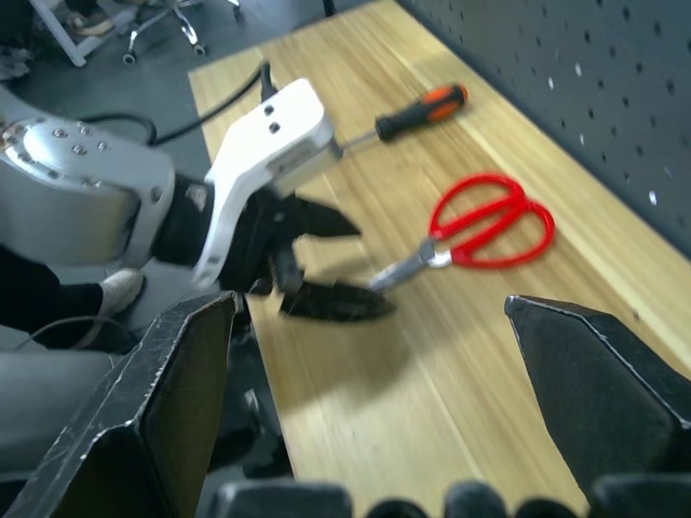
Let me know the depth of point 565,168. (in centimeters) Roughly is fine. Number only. 34
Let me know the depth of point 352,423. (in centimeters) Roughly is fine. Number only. 25
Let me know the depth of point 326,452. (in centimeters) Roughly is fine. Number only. 25
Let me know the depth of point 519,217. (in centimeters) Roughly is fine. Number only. 32
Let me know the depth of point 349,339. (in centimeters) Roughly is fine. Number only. 29
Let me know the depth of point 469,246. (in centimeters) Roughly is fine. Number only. 31
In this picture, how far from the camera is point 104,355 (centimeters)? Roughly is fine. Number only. 36
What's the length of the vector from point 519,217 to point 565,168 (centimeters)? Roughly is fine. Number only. 7
